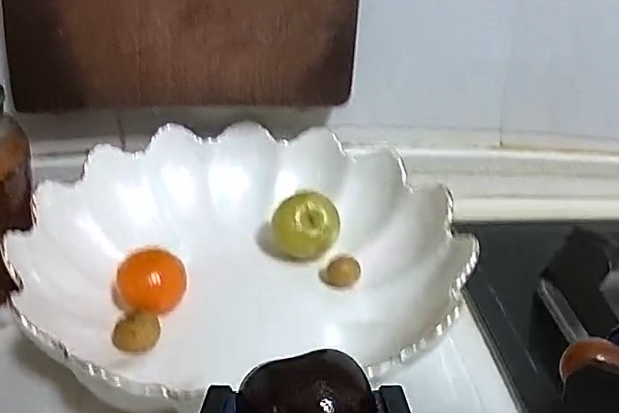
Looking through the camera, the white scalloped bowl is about 0.437 m away.
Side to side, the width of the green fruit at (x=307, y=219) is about 0.047 m.
